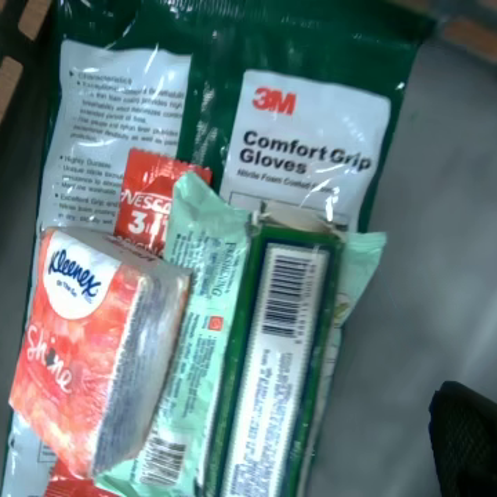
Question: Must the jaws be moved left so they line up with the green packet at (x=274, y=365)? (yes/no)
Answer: No.

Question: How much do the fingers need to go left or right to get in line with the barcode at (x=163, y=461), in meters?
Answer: About 0.014 m left, I think.

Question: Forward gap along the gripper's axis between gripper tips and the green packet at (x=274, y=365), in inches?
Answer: Still 1.4 in.

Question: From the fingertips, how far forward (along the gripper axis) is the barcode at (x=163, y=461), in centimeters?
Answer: Something like 4.5 cm.

